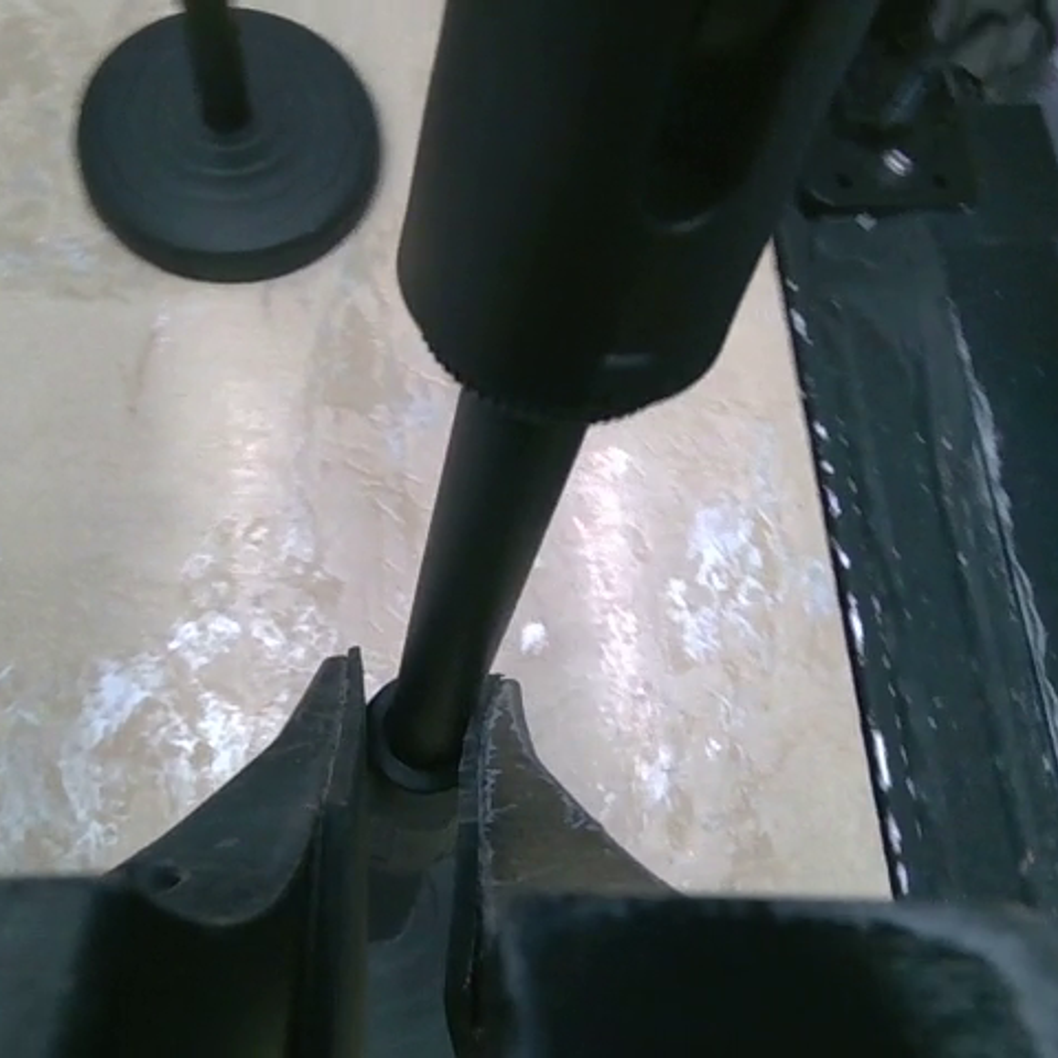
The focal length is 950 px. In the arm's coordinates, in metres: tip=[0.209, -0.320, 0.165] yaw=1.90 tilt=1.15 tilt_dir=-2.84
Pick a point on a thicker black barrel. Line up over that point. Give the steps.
Thicker black barrel: pixel (594, 199)
Where the gripper would land: (424, 692)
Error right in the picture ~ 0.007 m
Error up in the picture ~ 0.018 m
Picture right, in the arm's axes = (cos(yaw), sin(yaw)) = (cos(1.90), sin(1.90)) = (-0.323, 0.946)
Picture up, in the arm's axes = (-sin(yaw), cos(yaw)) = (-0.946, -0.323)
Move = error right * picture right + error up * picture up = 0.007 * (-0.323, 0.946) + 0.018 * (-0.946, -0.323) = (-0.019, 0.001) m
New position = tip + move = (0.209, -0.320) + (-0.019, 0.001) = (0.190, -0.319) m
Length of the move = sqrt((-0.019)**2 + 0.001**2) = 0.019 m
Lined up already (within 0.02 m)? 0.019 < 0.02, so yes
